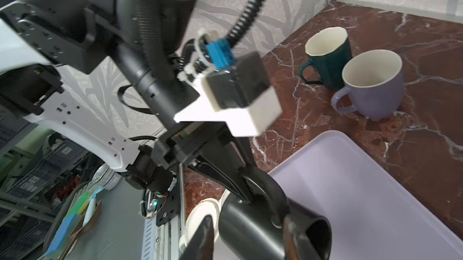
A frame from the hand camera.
Alignment to the lilac tray at (x=395, y=246), two components please: lateral and vertical. Measure in metres. No need to be exact.
That's 0.19 m right and 0.18 m down.

In gripper-forward terms, how far away is the wide lilac mug at (x=371, y=73) from the tips (metres)? No need to be exact.
Approximately 0.31 m.

Which is closest to the gripper fingers — the dark green faceted mug at (x=325, y=63) or the white mug at (x=209, y=205)?
Pretty sure it's the white mug.

